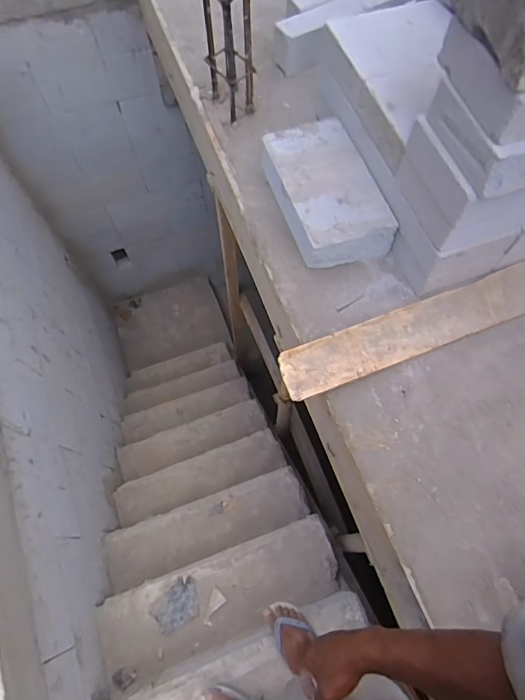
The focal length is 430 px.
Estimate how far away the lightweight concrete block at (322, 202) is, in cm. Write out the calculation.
Edge pixels: (296, 127), (359, 261)
Physical span ≈ 35.3 cm
Apparent span = √((359 − 296)² + (261 − 127)²) = 148 px
Depth = focal length × physical span / apparent span = 430 × 35.3 / 148 = 102.6 cm
